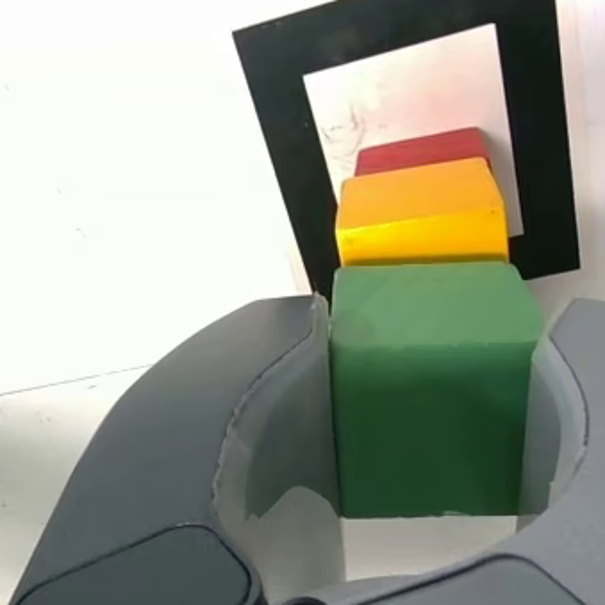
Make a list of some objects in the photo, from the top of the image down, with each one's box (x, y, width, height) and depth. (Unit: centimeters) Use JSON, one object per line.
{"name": "red block", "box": [355, 128, 134, 49], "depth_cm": 21.7}
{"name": "yellow block", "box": [336, 159, 173, 107], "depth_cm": 16.5}

